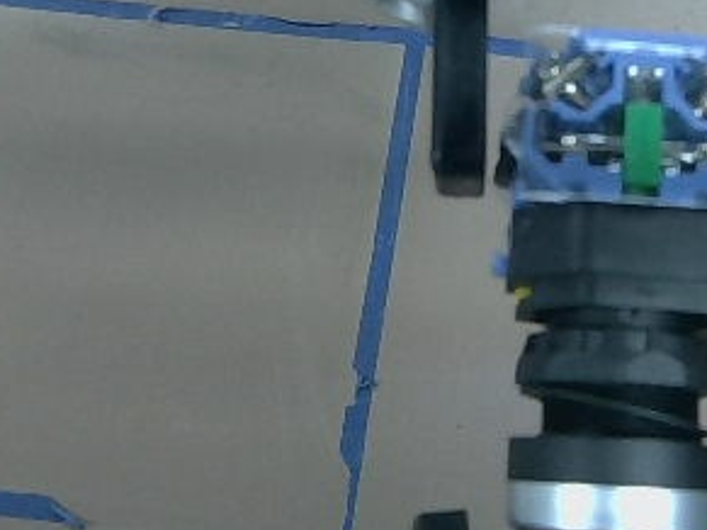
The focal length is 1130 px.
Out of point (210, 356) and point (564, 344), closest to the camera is point (564, 344).
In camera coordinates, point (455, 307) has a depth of 50.6 cm.
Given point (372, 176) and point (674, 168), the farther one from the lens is point (372, 176).
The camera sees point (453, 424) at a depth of 48.6 cm.
